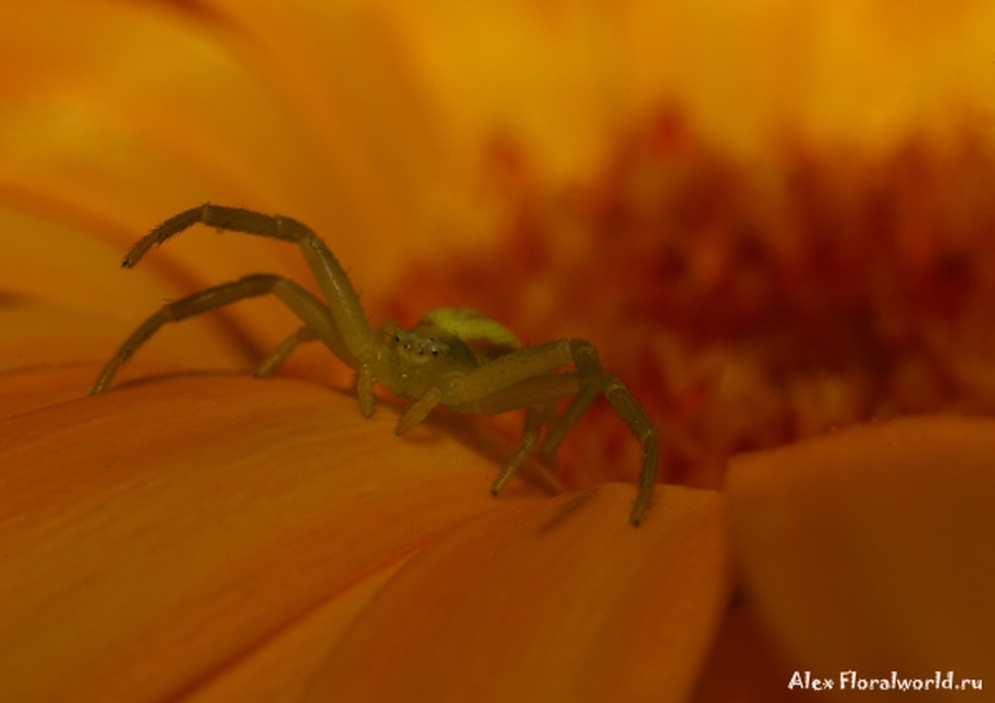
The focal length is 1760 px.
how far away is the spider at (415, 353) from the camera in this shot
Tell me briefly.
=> 4.7 cm, roughly.
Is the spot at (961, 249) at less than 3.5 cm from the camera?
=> No.
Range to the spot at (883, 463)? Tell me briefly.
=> Roughly 3.5 cm from the viewpoint.
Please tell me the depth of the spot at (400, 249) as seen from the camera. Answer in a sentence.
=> Its depth is about 5.3 cm.
